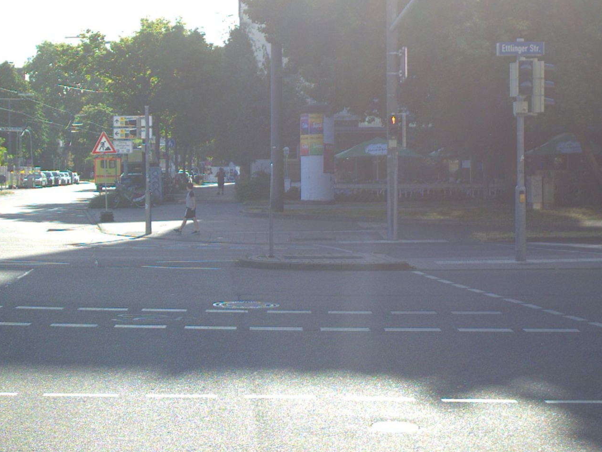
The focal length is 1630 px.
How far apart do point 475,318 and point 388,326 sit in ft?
4.54

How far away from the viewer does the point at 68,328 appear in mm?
16177

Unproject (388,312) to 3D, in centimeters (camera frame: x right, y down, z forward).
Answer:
(98, 97, 1838)

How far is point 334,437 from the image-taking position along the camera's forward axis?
32.7 feet

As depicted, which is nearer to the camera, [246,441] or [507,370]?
[246,441]

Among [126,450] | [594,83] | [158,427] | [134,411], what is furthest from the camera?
[594,83]

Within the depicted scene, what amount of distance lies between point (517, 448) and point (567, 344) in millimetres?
5803

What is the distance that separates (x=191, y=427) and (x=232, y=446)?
1.92 feet

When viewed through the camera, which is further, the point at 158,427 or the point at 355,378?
the point at 355,378

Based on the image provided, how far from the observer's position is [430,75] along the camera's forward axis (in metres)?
50.4

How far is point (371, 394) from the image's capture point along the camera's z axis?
466 inches

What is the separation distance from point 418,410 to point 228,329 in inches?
214

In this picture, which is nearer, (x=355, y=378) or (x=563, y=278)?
(x=355, y=378)

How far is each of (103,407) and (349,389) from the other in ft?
6.48

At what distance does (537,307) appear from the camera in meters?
18.9

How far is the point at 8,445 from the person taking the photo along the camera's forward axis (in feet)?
30.8

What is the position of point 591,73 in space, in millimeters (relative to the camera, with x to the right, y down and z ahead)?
(7760, -4052, 43627)

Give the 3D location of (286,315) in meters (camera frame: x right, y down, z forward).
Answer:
(-0.16, 0.97, 17.96)

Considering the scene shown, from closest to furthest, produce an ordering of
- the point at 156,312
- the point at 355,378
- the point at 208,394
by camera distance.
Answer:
the point at 208,394
the point at 355,378
the point at 156,312

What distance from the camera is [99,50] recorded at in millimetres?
77439

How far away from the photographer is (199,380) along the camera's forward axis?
12355 millimetres

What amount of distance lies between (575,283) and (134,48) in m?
55.4

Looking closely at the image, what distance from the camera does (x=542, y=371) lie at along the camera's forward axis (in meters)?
13.5
